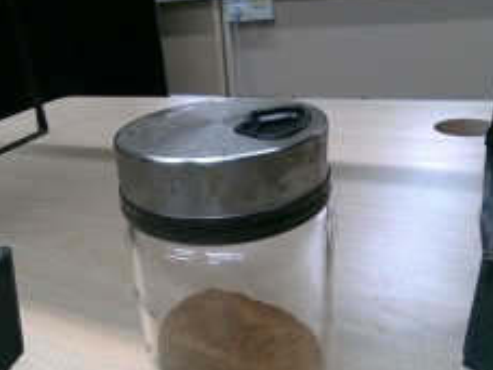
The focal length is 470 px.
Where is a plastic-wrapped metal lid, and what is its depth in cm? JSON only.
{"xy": [223, 169], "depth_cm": 10.0}
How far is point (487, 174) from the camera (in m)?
0.311
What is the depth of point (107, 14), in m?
1.384
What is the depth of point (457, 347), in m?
0.186
